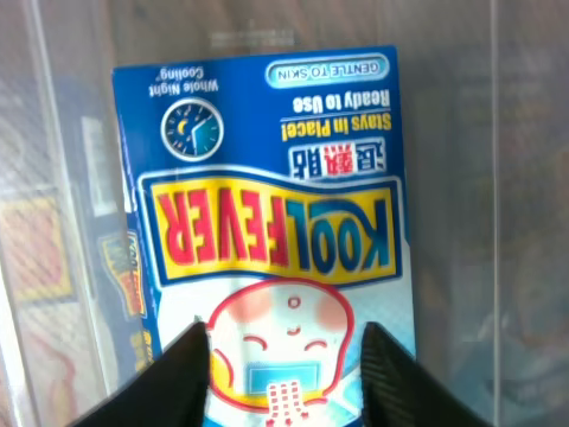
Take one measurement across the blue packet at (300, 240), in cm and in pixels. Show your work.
Actual span ≈ 9.2 cm
Edge pixels: (143, 252), (407, 233)
Apparent span = √((407 - 143)² + (252 - 233)²) = 265 px
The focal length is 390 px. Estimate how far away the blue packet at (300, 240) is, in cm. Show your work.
Distance = focal length · actual span / apparent span = 390 · 9.2 / 265 = 13.5 cm
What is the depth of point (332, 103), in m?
0.129
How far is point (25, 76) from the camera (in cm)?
14.4
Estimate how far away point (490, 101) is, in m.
0.189
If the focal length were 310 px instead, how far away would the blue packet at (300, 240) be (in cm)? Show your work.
Distance = focal length · actual span / apparent span = 310 · 9.2 / 265 = 10.8 cm
